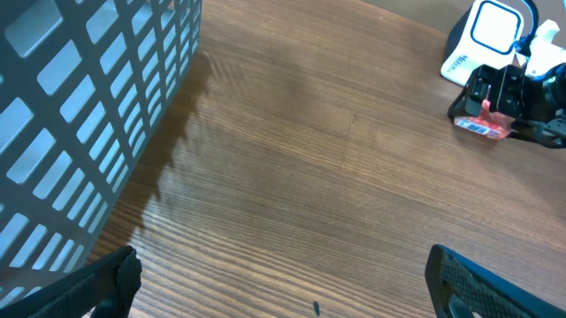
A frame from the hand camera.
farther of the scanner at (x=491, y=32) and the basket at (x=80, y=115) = The scanner.
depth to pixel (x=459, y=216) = 36.5 centimetres.
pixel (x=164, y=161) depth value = 31.7 centimetres.
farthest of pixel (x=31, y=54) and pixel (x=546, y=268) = Pixel (x=546, y=268).
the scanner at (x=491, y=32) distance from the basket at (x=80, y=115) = 56.3 centimetres.
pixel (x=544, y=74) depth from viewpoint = 33.9 centimetres.
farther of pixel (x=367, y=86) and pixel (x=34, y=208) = Pixel (x=367, y=86).
